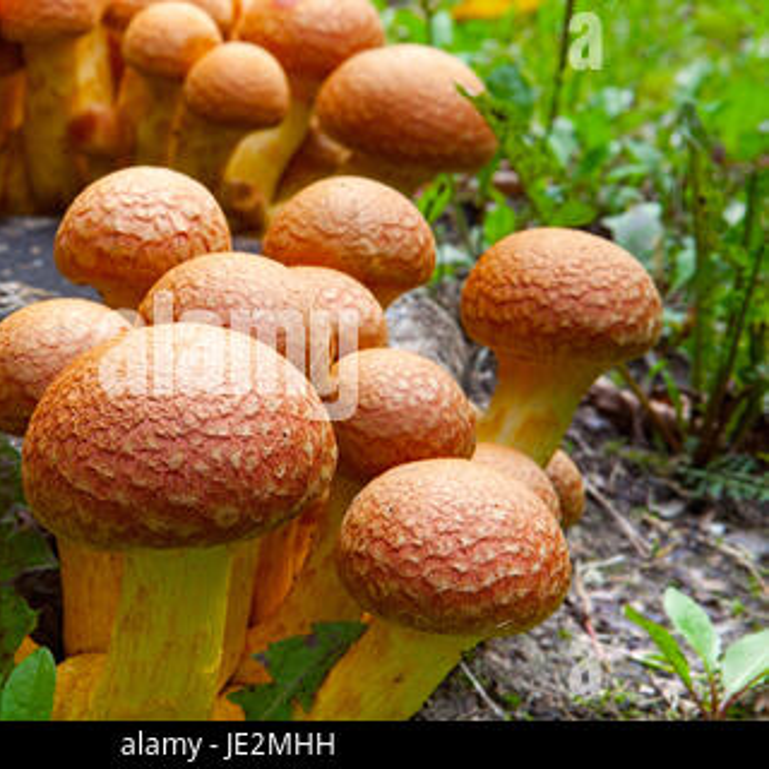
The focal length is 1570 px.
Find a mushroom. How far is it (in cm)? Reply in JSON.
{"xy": [171, 491], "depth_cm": 32.7}
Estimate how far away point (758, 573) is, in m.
0.537
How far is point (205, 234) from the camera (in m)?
0.404
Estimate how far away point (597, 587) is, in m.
0.534
